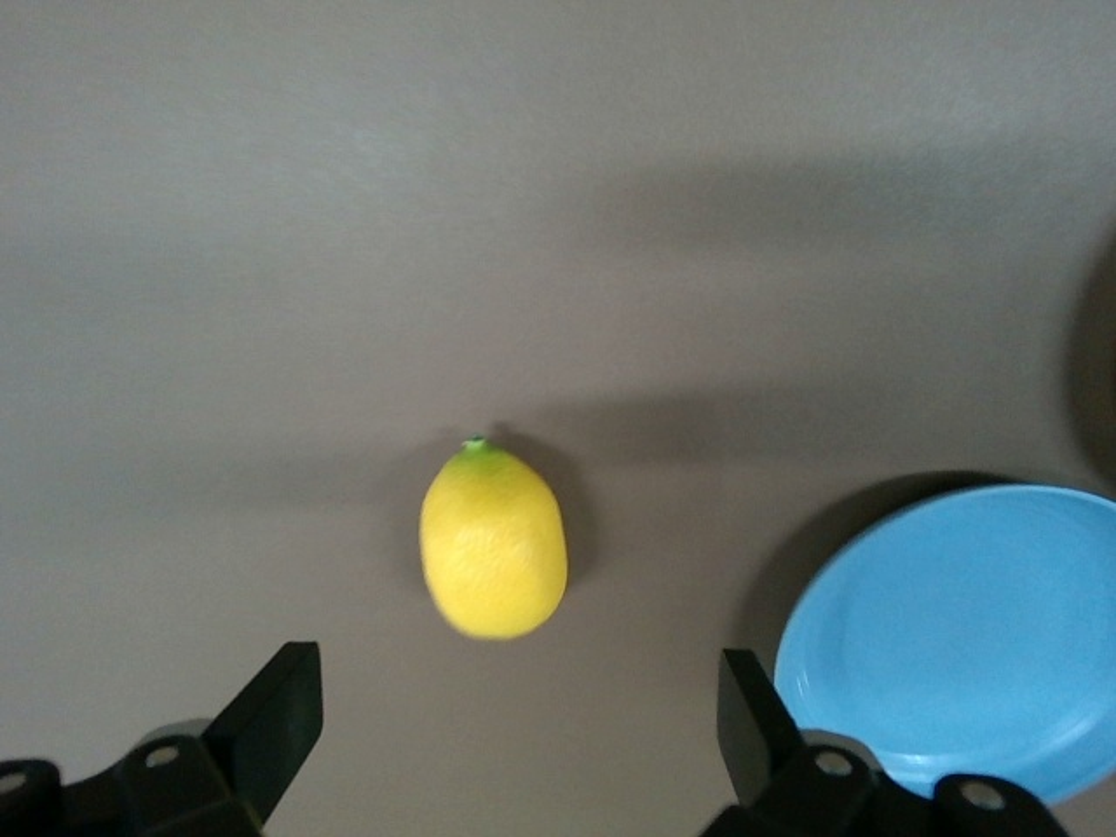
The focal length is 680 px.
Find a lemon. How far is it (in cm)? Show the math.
Pixel: (494, 543)
Endpoints: (494, 445), (494, 640)
Span in pixels = 640 - 445 = 195 px
Real span: about 8.4 cm
Depth = focal length * real span / span in pixels = 680 * 8.4 / 195 = 29.3 cm
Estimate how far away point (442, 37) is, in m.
0.258
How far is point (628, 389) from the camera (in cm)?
30.6
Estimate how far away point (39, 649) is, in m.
0.359
